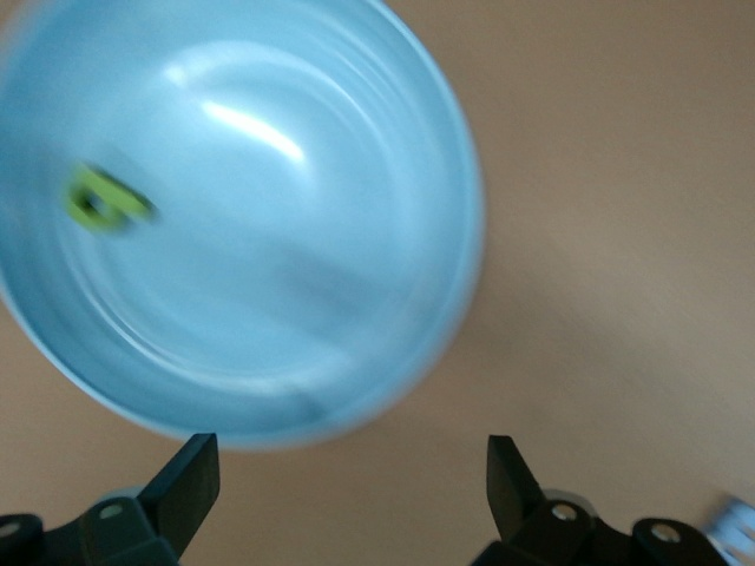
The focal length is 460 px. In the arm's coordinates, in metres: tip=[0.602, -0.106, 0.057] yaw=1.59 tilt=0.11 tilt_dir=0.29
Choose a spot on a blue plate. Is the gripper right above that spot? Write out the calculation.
Blue plate: at (287, 280)
Where the gripper would land: (355, 411)
Offset right in the picture ≈ -0.030 m
Offset up in the picture ≈ 0.058 m
Picture right, in the arm's axes = (cos(yaw), sin(yaw)) = (cos(1.59), sin(1.59)) = (-0.019, 1.000)
Picture up, in the arm's axes = (-sin(yaw), cos(yaw)) = (-1.000, -0.019)
Move = offset right × picture right + offset up × picture up = -0.030 × (-0.019, 1.000) + 0.058 × (-1.000, -0.019) = (-0.057, -0.031) m
New position = tip + move = (0.602, -0.106) + (-0.057, -0.031) = (0.545, -0.137) m
Distance to move = √((-0.057)² + (-0.031)²) = 0.065 m
Lined up (within 0.02 m)? 0.065 ≥ 0.02, so no
